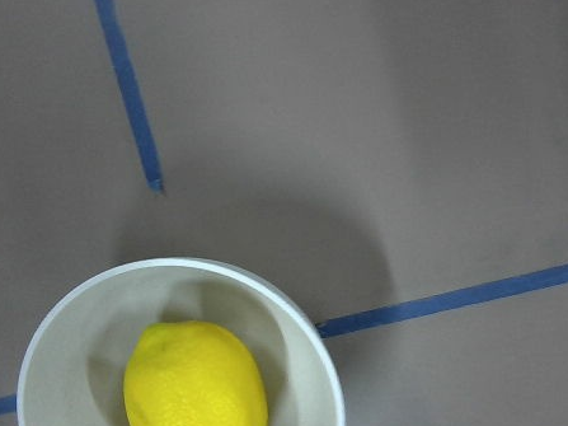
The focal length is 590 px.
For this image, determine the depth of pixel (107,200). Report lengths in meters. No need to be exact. Looks like 0.33 m.
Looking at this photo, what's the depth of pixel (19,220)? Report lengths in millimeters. Approximately 337 mm.
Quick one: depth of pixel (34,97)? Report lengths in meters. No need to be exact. Estimated at 0.33 m.
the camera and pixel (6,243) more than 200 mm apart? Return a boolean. true
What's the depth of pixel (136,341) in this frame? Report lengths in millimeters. 329 mm from the camera.
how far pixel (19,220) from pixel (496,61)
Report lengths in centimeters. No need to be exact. It's about 27 cm.
